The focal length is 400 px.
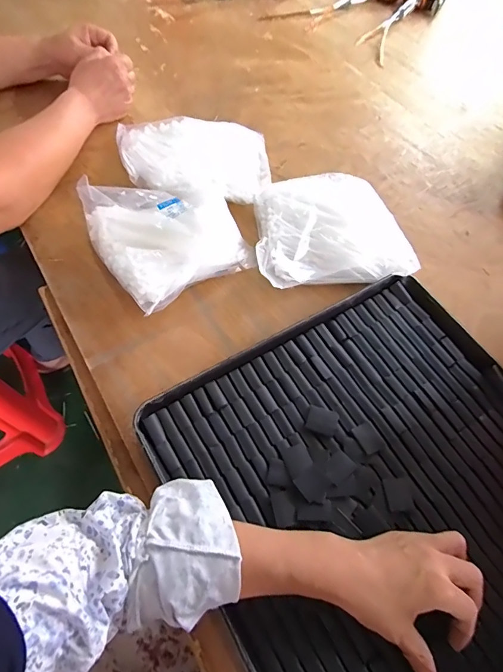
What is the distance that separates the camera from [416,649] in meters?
0.31

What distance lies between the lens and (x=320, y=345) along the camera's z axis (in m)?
0.47

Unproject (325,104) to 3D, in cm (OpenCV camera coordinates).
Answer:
(14.1, -44.1, 75.4)

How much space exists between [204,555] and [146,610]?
0.197 feet

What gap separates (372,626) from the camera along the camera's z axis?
0.999ft

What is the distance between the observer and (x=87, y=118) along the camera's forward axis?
63.0 cm

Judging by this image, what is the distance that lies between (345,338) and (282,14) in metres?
0.90

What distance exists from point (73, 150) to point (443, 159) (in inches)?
24.20

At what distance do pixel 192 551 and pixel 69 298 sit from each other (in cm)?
34.7

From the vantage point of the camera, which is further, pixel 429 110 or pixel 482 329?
pixel 429 110

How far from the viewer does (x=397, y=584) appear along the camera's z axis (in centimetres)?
30.3

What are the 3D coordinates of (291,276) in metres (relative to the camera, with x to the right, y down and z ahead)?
(0.053, -0.078, 0.518)

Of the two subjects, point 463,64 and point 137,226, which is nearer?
point 137,226

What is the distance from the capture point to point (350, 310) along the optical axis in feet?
1.62

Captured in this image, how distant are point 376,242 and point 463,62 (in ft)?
2.20

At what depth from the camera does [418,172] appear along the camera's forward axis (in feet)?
2.19

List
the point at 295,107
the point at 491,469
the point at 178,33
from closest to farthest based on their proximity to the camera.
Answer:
the point at 491,469 < the point at 295,107 < the point at 178,33

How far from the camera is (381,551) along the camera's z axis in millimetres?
322

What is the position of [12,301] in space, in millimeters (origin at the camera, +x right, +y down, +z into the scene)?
(-431, -63, 714)

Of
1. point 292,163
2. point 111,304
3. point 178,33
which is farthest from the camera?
point 178,33

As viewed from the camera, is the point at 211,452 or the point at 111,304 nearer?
the point at 211,452

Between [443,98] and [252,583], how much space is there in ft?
3.00

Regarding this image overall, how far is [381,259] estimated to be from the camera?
0.52 metres
